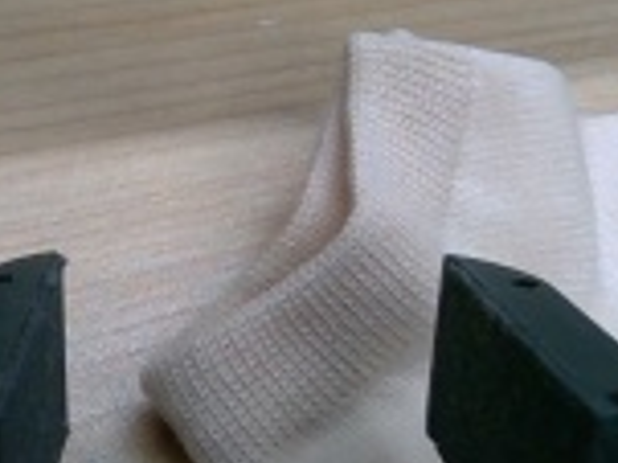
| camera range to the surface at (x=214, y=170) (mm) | 149 |
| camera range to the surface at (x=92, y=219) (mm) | 136 |
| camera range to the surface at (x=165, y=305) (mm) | 132 |
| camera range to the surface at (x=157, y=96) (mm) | 154 |
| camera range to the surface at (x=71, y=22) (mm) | 157 |
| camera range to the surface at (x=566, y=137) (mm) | 137 |
